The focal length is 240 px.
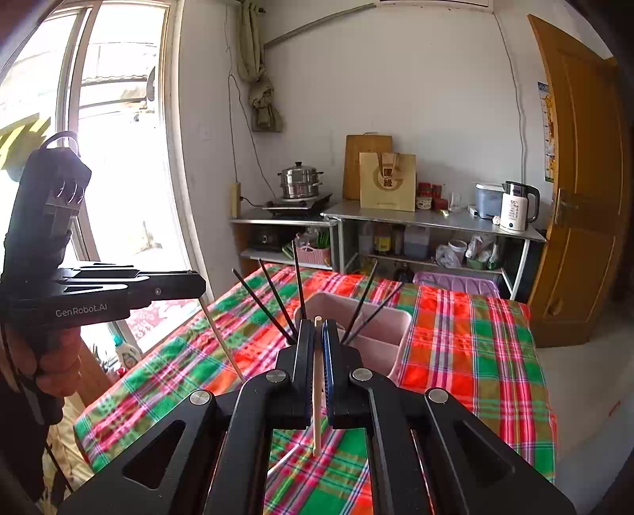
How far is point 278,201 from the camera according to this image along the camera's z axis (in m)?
1.433

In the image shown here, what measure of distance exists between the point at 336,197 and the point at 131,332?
1571 mm

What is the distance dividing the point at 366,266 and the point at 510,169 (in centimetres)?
119.5

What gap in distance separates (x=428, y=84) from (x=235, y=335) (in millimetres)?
1641

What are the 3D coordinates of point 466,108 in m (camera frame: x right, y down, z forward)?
(0.914, -0.954, 1.033)

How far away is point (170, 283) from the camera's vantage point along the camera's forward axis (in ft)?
0.479

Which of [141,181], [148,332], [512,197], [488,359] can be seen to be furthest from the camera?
[141,181]

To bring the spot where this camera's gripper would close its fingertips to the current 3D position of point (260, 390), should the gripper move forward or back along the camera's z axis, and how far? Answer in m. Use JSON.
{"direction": "back", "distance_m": 0.061}

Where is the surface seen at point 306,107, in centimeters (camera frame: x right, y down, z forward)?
(-5.8, -111.7, 146.1)

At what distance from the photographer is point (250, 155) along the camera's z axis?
1538 mm

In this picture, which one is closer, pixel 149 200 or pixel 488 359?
pixel 488 359

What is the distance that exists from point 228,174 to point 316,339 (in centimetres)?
154.8

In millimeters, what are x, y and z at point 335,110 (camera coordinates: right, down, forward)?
(139, -1043, 1399)

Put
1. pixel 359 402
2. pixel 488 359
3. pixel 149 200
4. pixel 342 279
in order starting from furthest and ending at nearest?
pixel 149 200 → pixel 342 279 → pixel 488 359 → pixel 359 402

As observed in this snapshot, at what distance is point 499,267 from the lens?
1.201 m

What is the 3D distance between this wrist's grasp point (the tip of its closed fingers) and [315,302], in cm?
22.8

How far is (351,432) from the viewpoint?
0.275m

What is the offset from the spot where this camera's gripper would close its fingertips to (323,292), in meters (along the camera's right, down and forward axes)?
(0.011, 0.004, 0.233)

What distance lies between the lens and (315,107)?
144.0cm

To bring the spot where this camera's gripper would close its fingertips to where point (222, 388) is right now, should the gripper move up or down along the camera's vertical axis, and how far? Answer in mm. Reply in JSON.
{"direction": "down", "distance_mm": 171}

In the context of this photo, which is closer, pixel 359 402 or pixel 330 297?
pixel 359 402

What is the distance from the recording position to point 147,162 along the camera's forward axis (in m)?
2.382

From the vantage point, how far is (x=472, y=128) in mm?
1073

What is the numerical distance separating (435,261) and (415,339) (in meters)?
1.109

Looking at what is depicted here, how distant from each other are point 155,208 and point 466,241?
3.693 metres

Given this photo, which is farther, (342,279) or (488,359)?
(342,279)

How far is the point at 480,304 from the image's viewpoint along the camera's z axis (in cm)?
48.6
